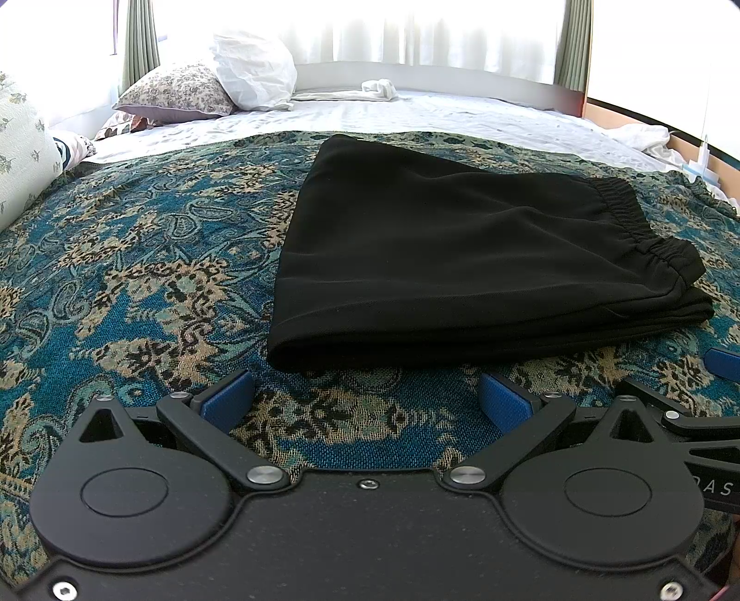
Depth reading at the spot at pixel <530, 125> in centimeters? About 85.2 cm
Depth reading at the spot at pixel <649, 327> in centimeters? About 16.5 cm
Depth reading at the spot at pixel <419, 454> in centimeters? About 12.0 cm
Depth reading at the spot at pixel <623, 94> in centimeters? About 100.6 cm
Depth reading at the spot at pixel <342, 180> in centimeters? About 27.0 cm
Depth reading at the spot at pixel <578, 308> in centimeters? About 15.4 cm
Along the viewing direction, how far away is the spot at pixel <537, 281> in centimeters? About 18.8 cm
